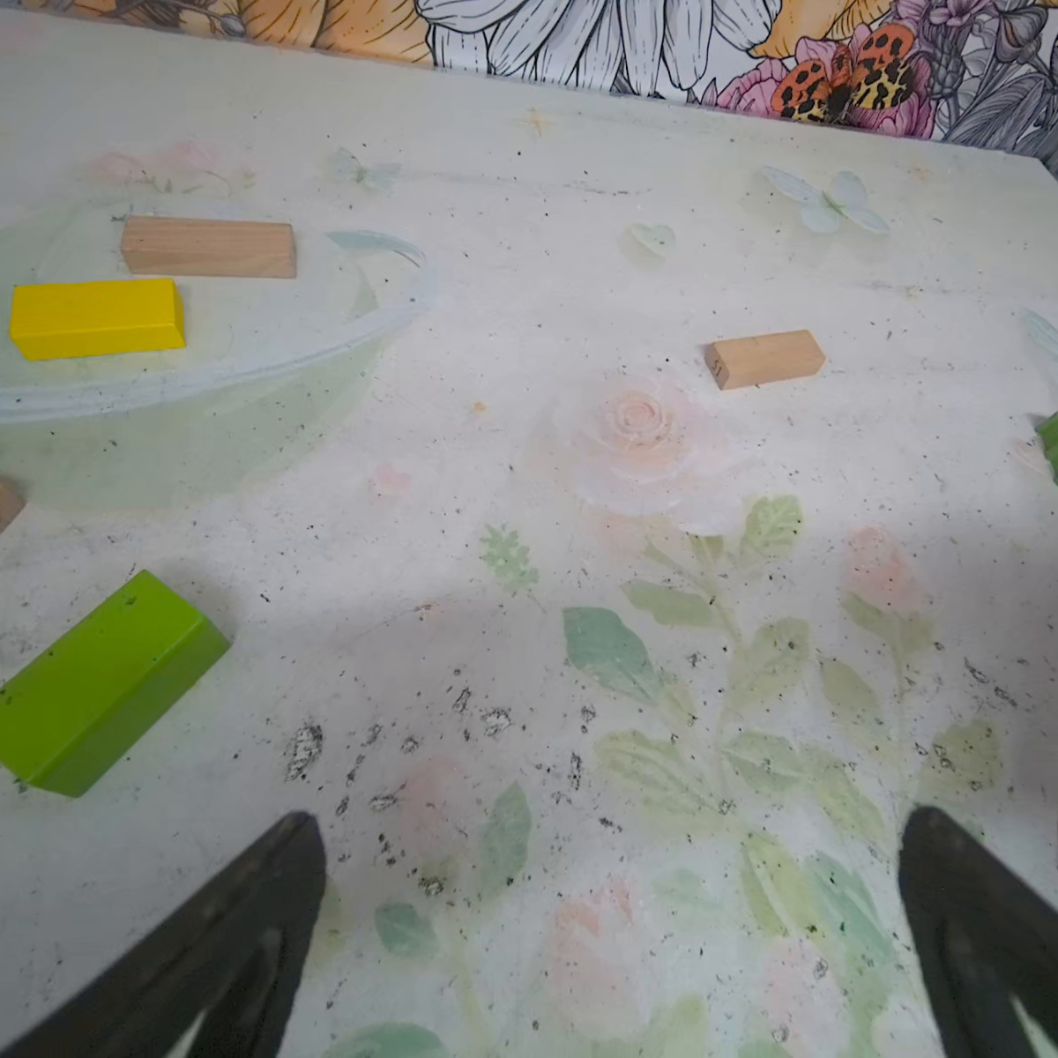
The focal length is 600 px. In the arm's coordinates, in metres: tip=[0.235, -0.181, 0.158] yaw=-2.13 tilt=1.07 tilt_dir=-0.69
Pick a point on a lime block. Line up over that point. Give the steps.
Lime block: at (93, 681)
Going straight down, the gripper lands at: (512, 898)
Offset right in the picture ≈ -0.141 m
Offset up in the picture ≈ 0.053 m
Picture right, in the arm's axes = (cos(yaw), sin(yaw)) = (cos(-2.13), sin(-2.13)) = (-0.531, -0.848)
Picture up, in the arm's axes = (-sin(yaw), cos(yaw)) = (0.848, -0.531)
Move = offset right * picture right + offset up * picture up = -0.141 * (-0.531, -0.848) + 0.053 * (0.848, -0.531) = (0.120, 0.091) m
Target = tip + move = (0.235, -0.181) + (0.120, 0.091) = (0.355, -0.090) m
Distance to move = sqrt(0.120^2 + 0.091^2) = 0.151 m
Lined up already (within 0.02 m)? 0.151 >= 0.02, so no
